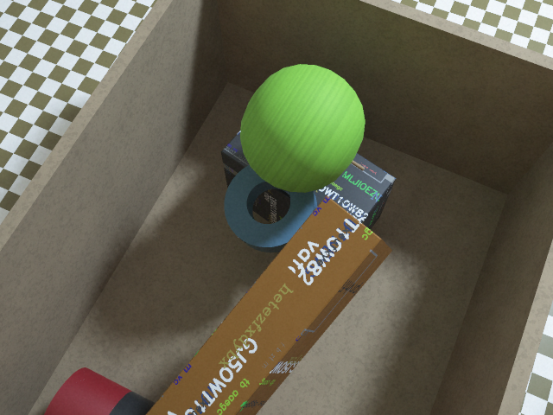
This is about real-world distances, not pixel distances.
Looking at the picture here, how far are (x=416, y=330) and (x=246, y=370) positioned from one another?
18.6 centimetres

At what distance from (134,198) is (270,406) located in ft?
0.65

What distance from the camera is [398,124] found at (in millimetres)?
515

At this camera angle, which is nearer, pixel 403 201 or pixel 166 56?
pixel 166 56

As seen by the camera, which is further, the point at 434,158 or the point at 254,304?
the point at 434,158

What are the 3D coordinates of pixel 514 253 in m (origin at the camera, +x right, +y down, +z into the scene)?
(0.165, 0.032, 0.416)

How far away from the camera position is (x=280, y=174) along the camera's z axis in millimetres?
371

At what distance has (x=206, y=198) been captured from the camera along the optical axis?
1.754 feet

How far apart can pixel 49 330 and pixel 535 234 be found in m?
0.34

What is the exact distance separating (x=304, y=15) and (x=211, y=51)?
100mm

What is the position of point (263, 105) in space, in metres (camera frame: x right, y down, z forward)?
(-0.008, -0.062, 0.364)

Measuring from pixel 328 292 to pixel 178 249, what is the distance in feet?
0.66

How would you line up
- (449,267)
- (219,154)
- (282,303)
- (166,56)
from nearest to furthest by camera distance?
(282,303) → (166,56) → (449,267) → (219,154)

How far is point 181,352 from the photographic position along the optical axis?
1.581ft

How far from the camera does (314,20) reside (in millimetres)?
448

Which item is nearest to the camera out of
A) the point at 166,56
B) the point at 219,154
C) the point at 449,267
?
the point at 166,56

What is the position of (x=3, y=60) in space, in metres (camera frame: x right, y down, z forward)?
(-0.273, -0.147, 0.597)

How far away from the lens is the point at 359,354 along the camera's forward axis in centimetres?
48.1

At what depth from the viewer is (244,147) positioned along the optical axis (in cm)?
38.4

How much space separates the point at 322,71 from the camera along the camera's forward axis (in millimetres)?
373

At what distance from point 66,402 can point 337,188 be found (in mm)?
244

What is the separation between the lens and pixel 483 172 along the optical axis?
0.52 m

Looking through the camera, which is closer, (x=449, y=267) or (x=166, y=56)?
(x=166, y=56)
